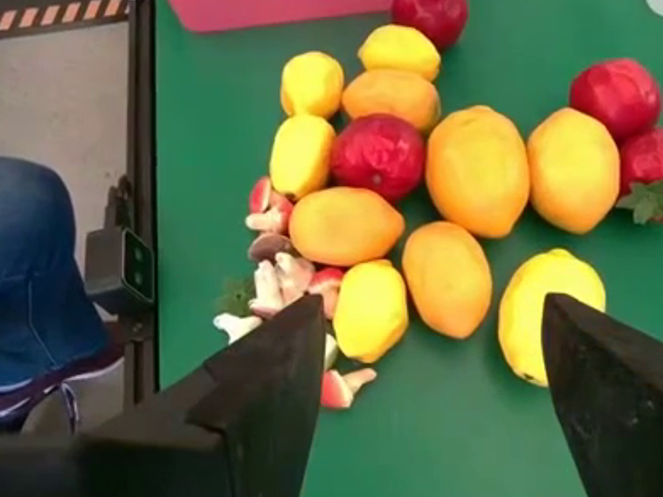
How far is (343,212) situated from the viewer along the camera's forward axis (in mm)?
383

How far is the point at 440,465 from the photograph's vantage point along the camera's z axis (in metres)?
0.36

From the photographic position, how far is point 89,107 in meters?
1.75

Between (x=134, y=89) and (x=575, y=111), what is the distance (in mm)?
383

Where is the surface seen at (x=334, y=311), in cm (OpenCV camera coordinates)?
(0.3, 4.2, 37.9)

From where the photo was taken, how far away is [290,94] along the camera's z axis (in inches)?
17.60

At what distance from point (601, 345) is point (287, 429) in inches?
1.88

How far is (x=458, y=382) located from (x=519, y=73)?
29.2cm

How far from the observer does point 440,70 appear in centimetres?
50.1

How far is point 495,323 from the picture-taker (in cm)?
39.4

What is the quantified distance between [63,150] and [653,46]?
1.60 m

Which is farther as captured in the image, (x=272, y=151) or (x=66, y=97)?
(x=66, y=97)

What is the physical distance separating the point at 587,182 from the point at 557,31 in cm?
22.1

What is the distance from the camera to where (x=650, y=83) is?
0.40 metres

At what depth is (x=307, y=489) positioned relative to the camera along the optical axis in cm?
35.9

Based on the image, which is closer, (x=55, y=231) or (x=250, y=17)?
(x=250, y=17)

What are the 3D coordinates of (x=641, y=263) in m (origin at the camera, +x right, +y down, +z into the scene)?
(0.237, 0.012, 0.404)

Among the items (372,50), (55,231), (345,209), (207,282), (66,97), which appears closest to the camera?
(345,209)

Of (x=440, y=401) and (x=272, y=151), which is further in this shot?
(x=272, y=151)

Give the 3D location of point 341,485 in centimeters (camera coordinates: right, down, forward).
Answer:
(0.7, 15.0, 35.8)

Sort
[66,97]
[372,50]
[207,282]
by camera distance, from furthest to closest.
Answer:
[66,97] → [372,50] → [207,282]

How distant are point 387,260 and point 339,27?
0.875ft

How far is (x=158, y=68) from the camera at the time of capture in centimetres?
52.6
